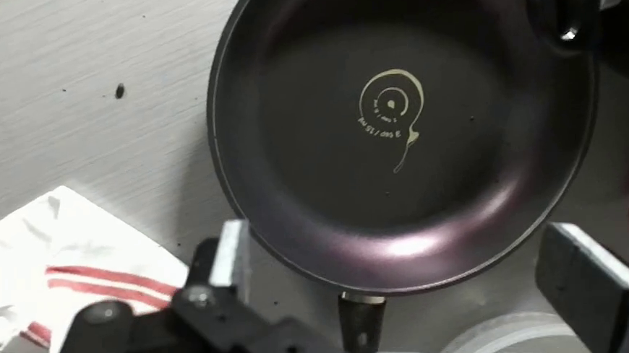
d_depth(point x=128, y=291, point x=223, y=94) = 0.06 meters.
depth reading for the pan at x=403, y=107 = 0.47 meters.
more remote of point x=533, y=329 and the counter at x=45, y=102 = Point x=533, y=329.
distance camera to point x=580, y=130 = 0.43 meters.
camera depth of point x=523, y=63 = 0.45 meters.
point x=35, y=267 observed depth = 0.46 meters.
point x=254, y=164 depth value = 0.45 meters.
